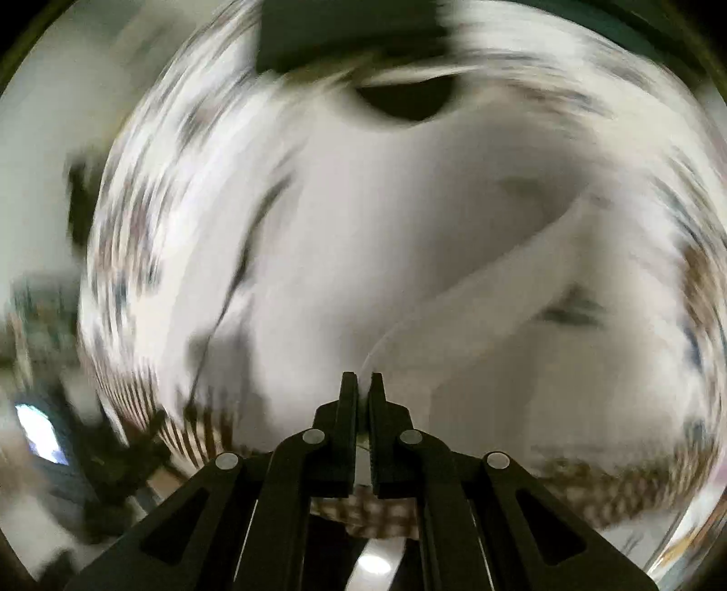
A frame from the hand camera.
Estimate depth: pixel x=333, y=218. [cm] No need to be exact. About 12 cm.
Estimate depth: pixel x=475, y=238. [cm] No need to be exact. About 11 cm.
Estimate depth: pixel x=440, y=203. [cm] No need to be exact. About 11 cm.
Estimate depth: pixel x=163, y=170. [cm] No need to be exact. About 16 cm.
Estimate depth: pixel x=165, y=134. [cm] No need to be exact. About 17 cm.
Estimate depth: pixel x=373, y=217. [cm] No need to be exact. About 11 cm.
